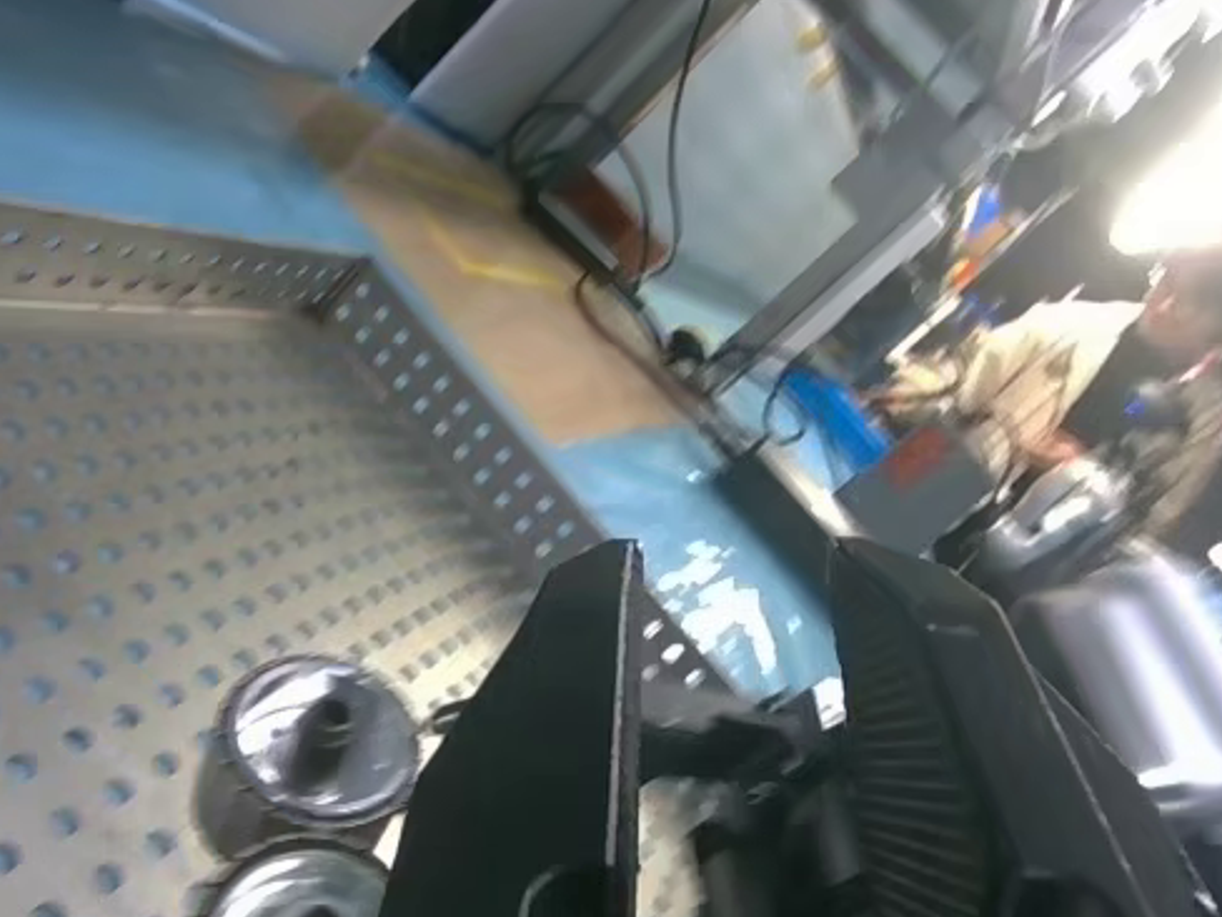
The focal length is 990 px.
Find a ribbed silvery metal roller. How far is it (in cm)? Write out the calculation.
Pixel: (314, 745)
Opposite edges: (204, 761), (417, 745)
Span in the image = sqrt((417 - 204)**2 + (761 - 745)**2) = 214 px
Real span ~ 3.9 cm
Depth = focal length * real span / span in the image = 990 * 3.9 / 214 = 18.0 cm
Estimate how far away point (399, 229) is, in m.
0.62
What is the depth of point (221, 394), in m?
0.35
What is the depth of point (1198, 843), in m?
0.14
